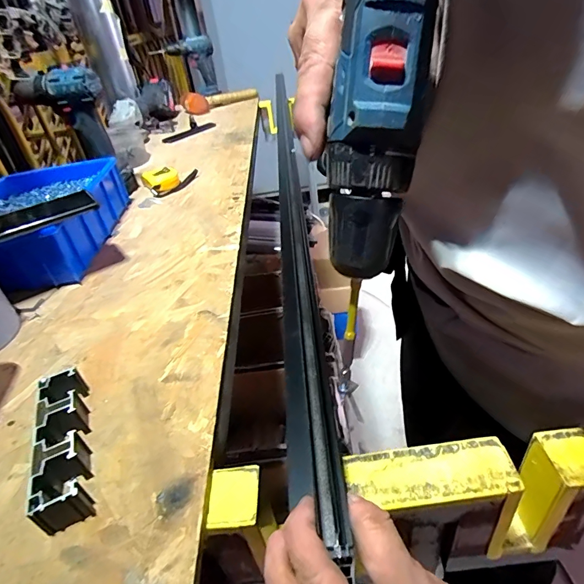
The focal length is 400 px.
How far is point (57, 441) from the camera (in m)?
0.305
